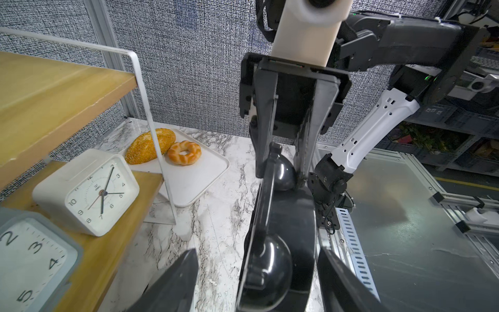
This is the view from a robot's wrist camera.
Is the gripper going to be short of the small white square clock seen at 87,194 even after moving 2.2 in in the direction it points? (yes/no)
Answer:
Yes.
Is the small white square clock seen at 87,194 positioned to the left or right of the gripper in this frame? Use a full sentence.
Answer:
From the hand's current position, the small white square clock seen at 87,194 is to the left.
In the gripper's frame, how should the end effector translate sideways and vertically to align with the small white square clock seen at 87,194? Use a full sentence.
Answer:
To center the small white square clock seen at 87,194 on the tool axis, the gripper moves 8.0 in to the left and 1.7 in down.
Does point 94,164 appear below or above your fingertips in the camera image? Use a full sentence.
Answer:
Point 94,164 appears above the fingertips in the camera image.
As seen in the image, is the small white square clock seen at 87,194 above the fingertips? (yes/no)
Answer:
Yes.
